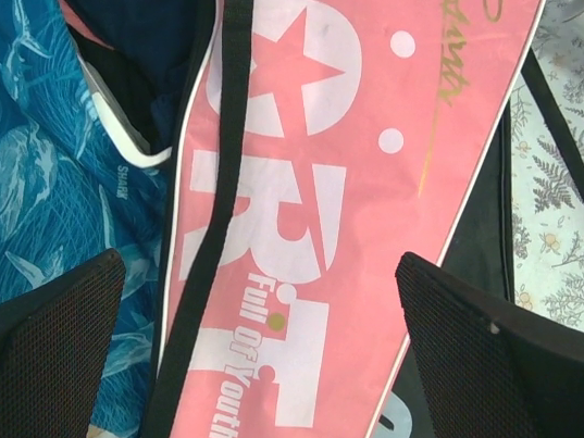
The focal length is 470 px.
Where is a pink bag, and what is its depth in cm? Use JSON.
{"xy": [389, 24], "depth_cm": 29.8}
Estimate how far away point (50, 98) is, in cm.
30.4
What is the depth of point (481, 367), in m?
0.09
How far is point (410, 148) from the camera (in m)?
0.30
